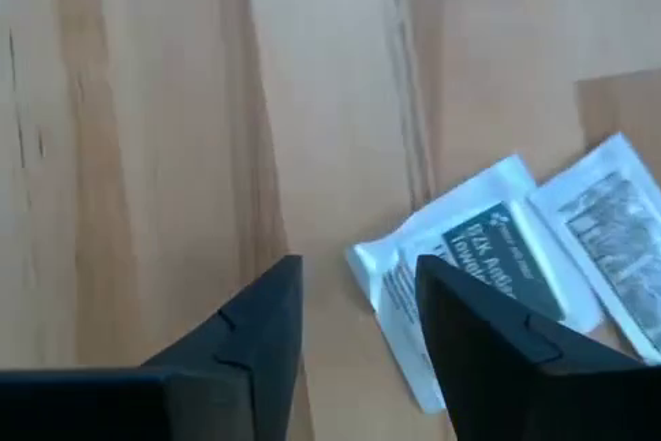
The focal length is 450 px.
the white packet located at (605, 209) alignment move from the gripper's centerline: right by 75 millimetres / up by 5 millimetres
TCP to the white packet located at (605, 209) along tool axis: 28 millimetres
